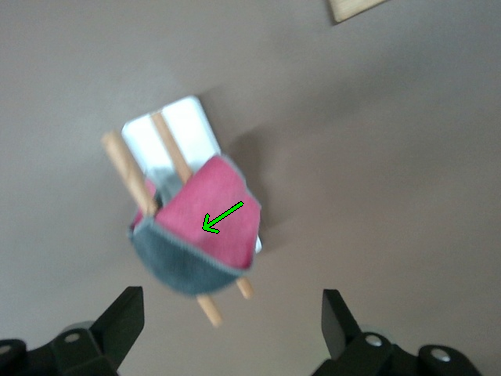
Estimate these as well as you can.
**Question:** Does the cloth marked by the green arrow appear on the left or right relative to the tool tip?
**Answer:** left

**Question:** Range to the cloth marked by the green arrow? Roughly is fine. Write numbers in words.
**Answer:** thirty centimetres

